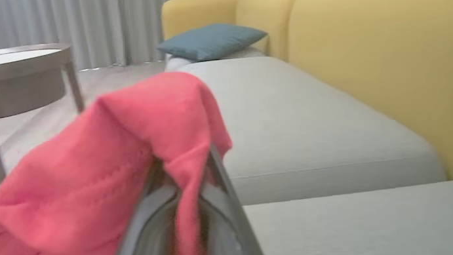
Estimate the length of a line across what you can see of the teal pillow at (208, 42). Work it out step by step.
True size: about 51.4 cm
Edges: (171, 54), (255, 29)
Size in the image = sqrt((255 - 171)^2 + (54 - 29)^2) = 88 px
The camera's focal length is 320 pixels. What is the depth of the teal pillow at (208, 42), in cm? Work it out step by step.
Depth = focal length * true size / size in the image = 320 * 51.4 / 88 = 186.9 cm
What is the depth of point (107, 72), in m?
3.558
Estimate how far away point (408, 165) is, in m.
0.643
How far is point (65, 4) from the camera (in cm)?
363.2
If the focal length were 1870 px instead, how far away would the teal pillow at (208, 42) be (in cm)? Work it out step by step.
Depth = focal length * true size / size in the image = 1870 * 51.4 / 88 = 1092.2 cm
